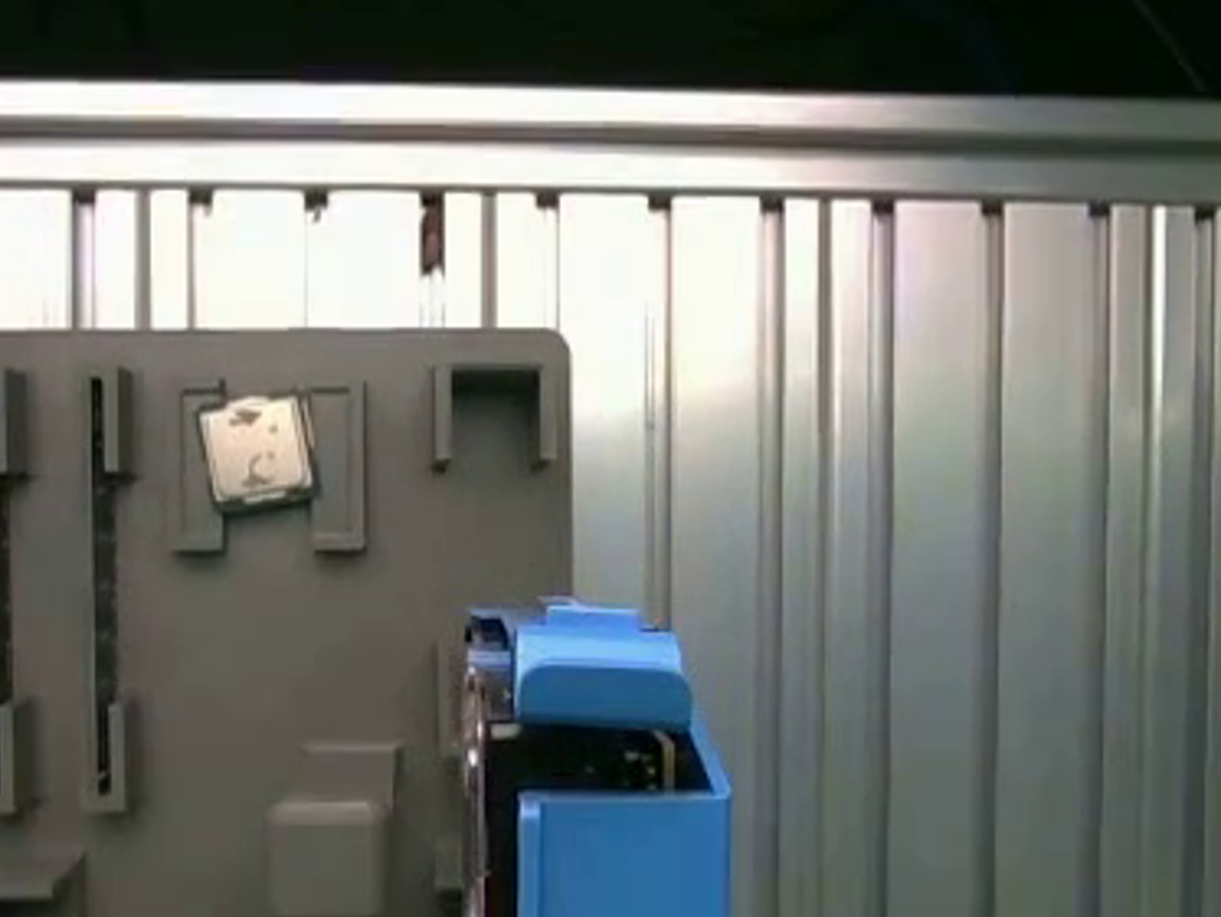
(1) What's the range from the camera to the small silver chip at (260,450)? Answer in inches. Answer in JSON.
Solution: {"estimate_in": 16.9}
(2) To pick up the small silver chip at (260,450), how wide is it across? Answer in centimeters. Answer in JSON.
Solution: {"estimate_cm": 3.4}
